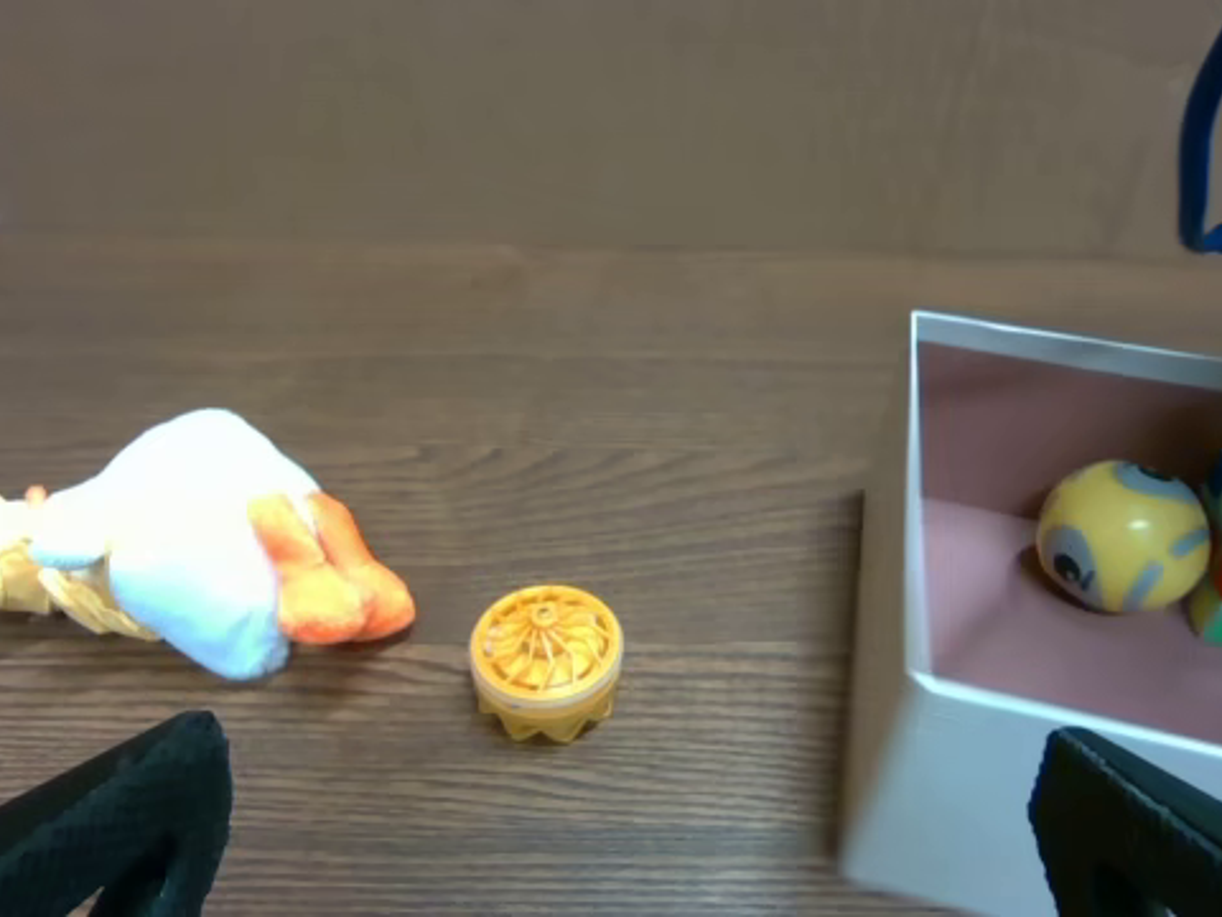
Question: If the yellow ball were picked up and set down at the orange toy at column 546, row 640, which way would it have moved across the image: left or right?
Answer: left

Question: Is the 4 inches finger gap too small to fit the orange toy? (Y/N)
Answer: N

